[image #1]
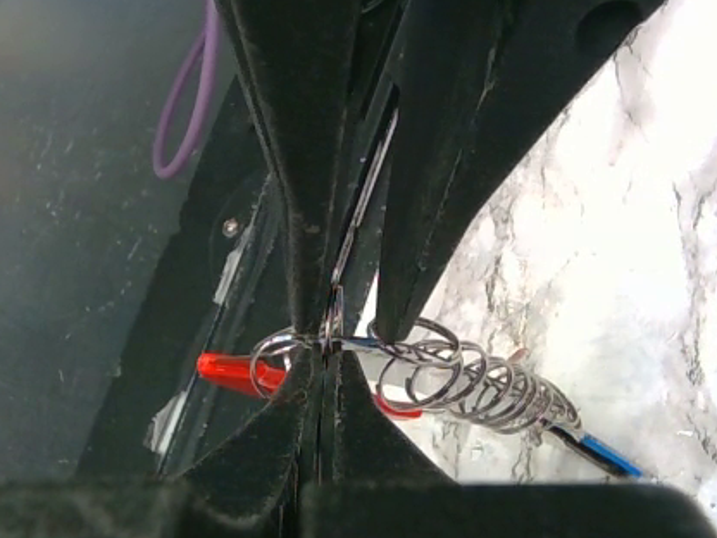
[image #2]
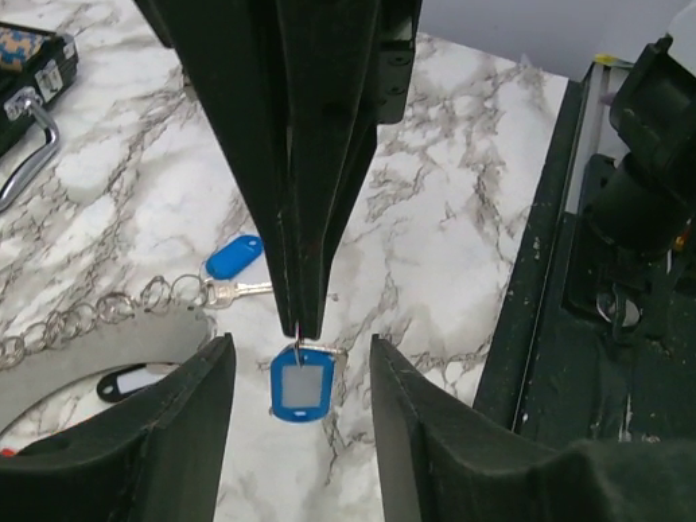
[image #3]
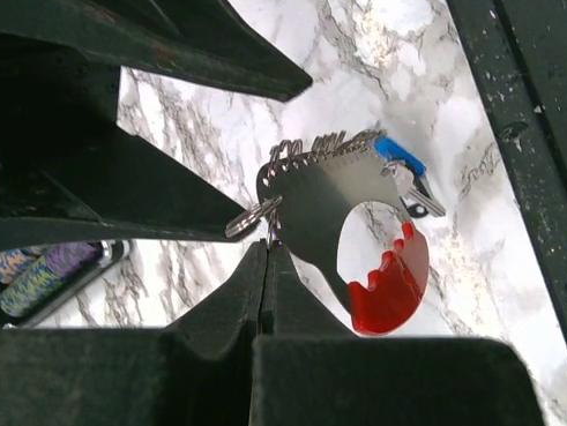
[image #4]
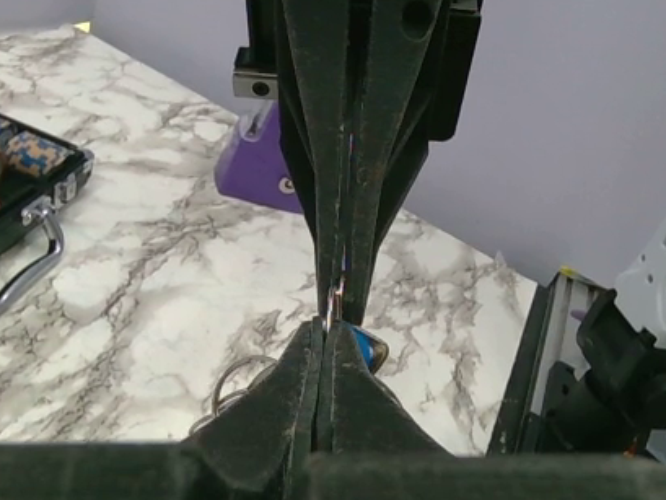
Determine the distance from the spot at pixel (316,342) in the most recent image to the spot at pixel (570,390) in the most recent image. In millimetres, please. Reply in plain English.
About 474 millimeters, straight-line.
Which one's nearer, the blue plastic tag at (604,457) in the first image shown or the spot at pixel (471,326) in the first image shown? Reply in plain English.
Going with the blue plastic tag at (604,457) in the first image shown.
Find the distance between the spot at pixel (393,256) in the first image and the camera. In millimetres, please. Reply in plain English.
It's about 130 millimeters away.
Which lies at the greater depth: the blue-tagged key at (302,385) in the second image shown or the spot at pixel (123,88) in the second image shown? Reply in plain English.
The spot at pixel (123,88) in the second image shown is deeper.
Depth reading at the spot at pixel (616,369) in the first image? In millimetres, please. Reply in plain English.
Maybe 318 millimeters.
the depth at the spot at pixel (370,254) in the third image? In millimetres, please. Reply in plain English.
I'd say 350 millimeters.
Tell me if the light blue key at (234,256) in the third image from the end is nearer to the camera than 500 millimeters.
yes
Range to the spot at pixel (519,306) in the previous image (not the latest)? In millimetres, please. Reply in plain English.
The spot at pixel (519,306) in the previous image (not the latest) sits about 299 millimeters away.
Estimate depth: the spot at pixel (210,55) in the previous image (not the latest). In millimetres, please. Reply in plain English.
The camera is 117 millimeters from the spot at pixel (210,55) in the previous image (not the latest).
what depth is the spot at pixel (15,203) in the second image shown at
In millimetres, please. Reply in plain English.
I'd say 375 millimeters.
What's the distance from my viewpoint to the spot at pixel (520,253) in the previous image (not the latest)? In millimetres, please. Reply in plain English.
Approximately 297 millimeters.
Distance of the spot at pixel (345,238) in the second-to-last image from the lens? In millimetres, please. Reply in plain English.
The spot at pixel (345,238) in the second-to-last image sits about 360 millimeters away.
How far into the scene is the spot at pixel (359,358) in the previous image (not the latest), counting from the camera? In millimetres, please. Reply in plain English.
I'd estimate 33 millimeters.
